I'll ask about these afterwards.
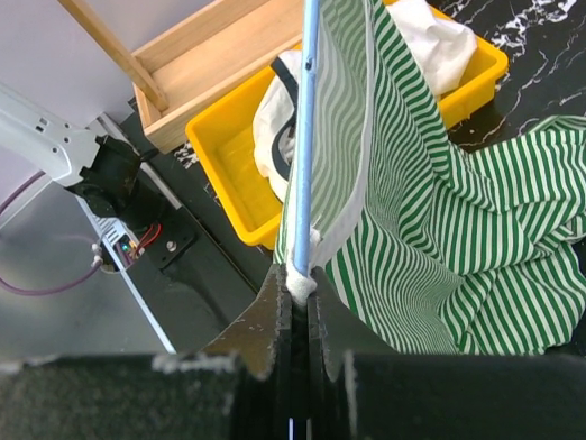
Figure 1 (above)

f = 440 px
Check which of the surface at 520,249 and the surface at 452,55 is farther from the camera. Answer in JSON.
{"estimate": "surface at 452,55"}
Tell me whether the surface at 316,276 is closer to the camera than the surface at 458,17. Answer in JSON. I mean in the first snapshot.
{"estimate": true}
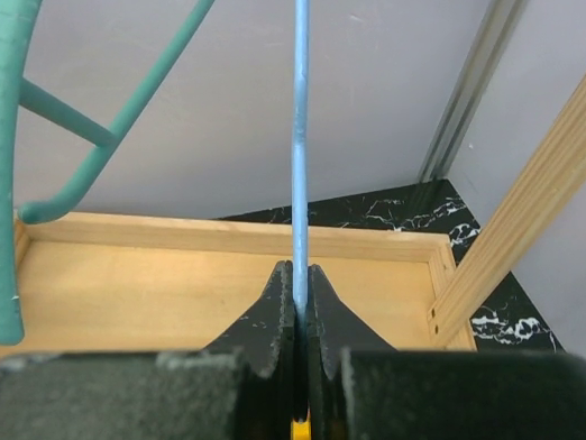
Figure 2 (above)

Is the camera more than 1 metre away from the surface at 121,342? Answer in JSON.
{"estimate": false}
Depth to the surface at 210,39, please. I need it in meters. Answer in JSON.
{"estimate_m": 0.464}
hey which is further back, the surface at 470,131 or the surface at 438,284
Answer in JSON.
{"estimate": "surface at 470,131"}
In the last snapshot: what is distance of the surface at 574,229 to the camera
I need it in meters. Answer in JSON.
{"estimate_m": 0.509}
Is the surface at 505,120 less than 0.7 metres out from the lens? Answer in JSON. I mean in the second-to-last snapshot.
{"estimate": true}
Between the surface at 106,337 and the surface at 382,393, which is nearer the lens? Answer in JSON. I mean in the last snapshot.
{"estimate": "surface at 382,393"}
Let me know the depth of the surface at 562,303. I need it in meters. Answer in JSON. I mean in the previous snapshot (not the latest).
{"estimate_m": 0.390}
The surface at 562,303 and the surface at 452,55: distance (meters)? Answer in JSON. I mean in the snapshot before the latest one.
{"estimate_m": 0.308}
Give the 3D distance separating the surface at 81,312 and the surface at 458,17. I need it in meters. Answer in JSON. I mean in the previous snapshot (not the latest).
{"estimate_m": 0.695}
